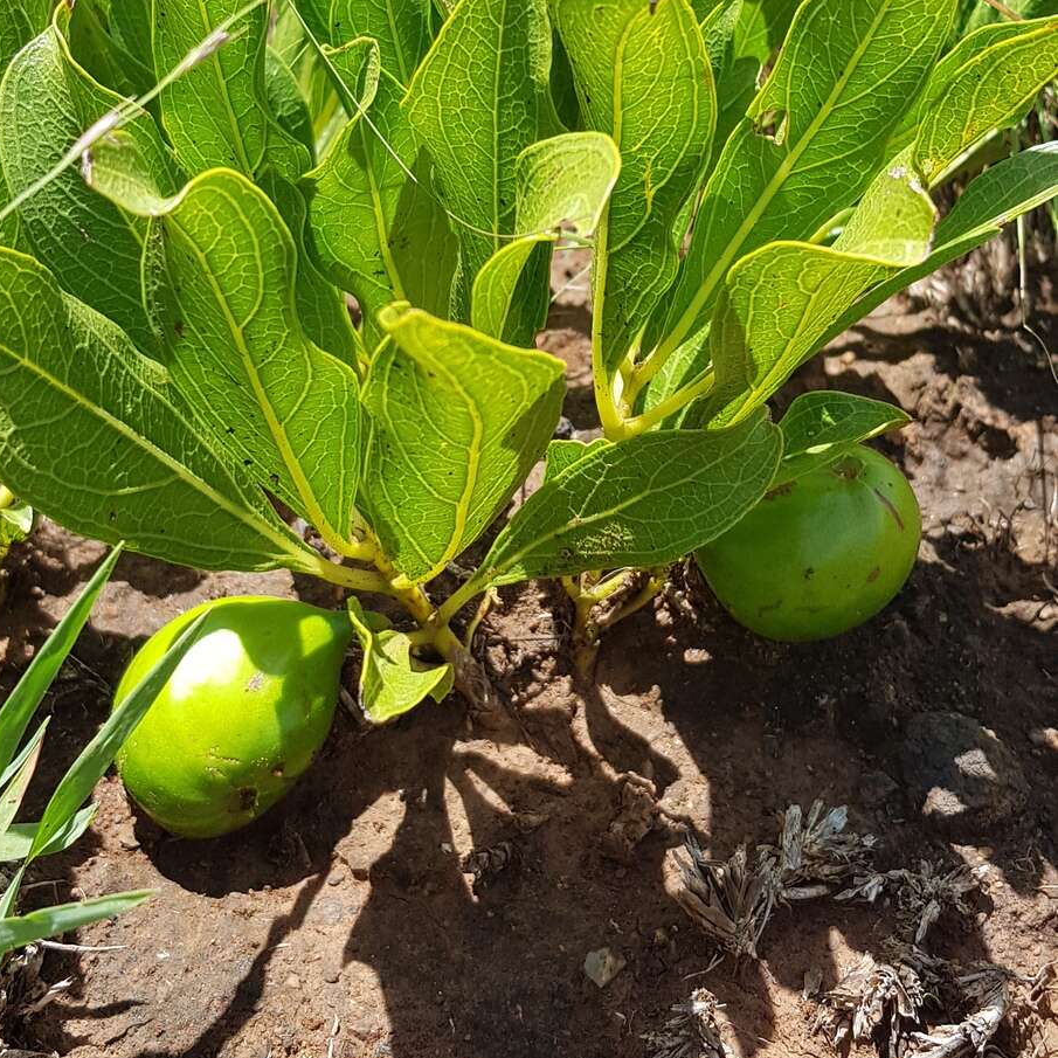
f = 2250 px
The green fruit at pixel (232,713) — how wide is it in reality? 4.4 cm.
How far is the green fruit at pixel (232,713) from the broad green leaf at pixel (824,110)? 13.7 cm.
